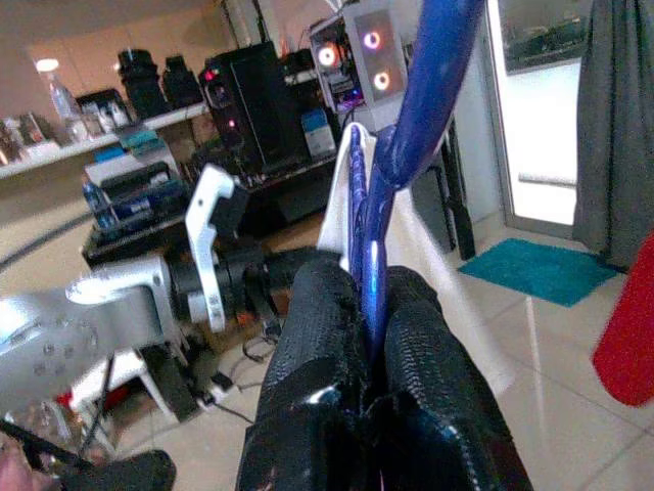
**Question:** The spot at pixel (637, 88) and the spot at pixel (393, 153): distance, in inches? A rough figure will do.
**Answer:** 56 in

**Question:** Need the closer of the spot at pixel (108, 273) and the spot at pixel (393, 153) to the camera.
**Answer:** The spot at pixel (393, 153)

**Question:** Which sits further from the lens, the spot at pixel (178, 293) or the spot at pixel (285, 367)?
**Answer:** The spot at pixel (178, 293)

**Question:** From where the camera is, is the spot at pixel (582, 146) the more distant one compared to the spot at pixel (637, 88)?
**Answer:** Yep

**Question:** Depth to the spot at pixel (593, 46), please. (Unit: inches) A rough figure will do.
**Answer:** 47 in

